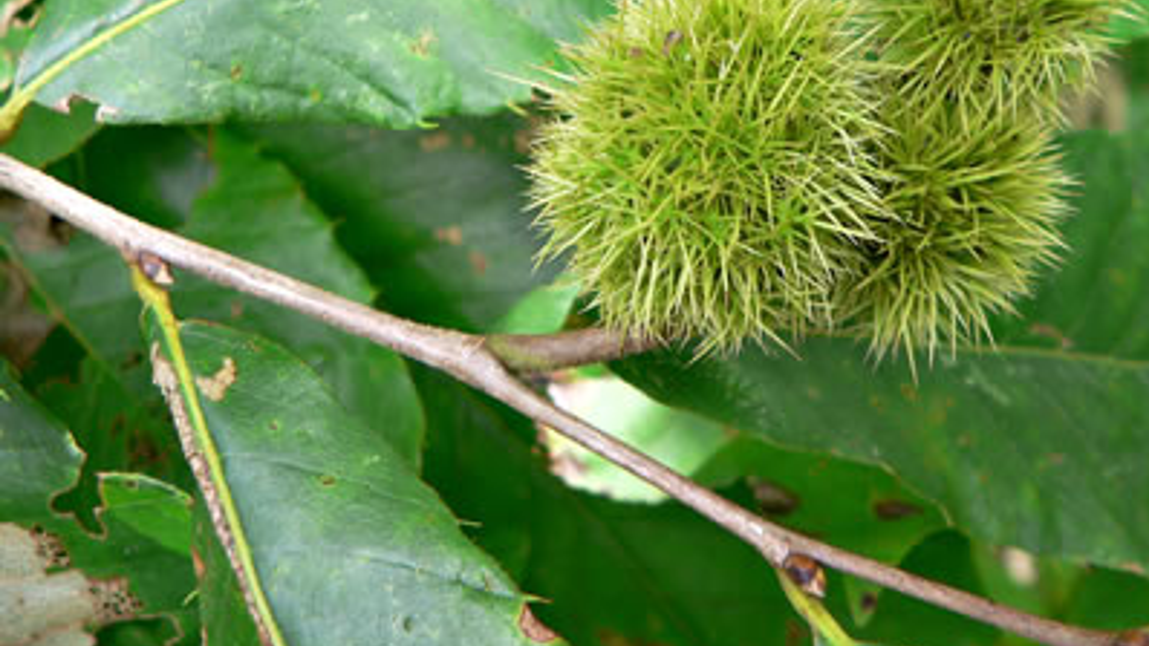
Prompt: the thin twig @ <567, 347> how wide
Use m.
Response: 0.004

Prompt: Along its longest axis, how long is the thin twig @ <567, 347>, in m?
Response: 0.018

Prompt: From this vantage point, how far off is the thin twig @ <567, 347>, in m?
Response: 0.197

